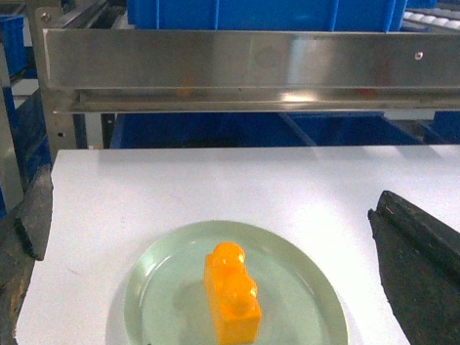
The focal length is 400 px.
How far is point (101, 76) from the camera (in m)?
0.46
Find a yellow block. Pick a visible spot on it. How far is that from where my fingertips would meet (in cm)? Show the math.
Where the fingertips would meet: at (208, 213), depth ≈ 10.0 cm
Yellow block: at (232, 295), depth ≈ 29.9 cm
Forward = object depth - fingertip depth = 29.9 - 10.0 = 19.9 cm
Right of the fingertips ≈ 3.6 cm
Down from the fingertips ≈ 10.8 cm
Straight-line distance = √(forward² + right² + down²) = √(19.9² + 3.6² + 10.8²) = 22.9 cm
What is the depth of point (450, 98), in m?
0.50
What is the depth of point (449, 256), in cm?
7.7
